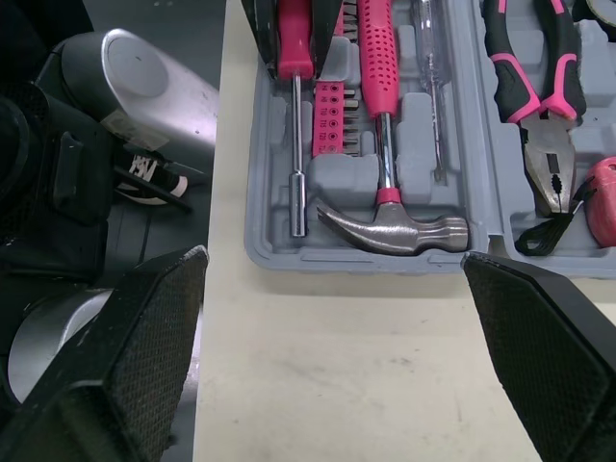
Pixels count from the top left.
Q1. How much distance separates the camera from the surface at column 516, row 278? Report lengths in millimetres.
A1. about 77 mm

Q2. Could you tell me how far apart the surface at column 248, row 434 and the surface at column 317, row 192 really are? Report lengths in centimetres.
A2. about 12.2 cm

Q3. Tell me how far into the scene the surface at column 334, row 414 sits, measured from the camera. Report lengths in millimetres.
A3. about 176 mm

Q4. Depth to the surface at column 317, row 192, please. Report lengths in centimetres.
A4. about 19.7 cm

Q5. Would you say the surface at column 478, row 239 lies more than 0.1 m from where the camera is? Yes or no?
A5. yes

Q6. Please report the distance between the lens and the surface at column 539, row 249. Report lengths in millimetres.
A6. about 180 mm

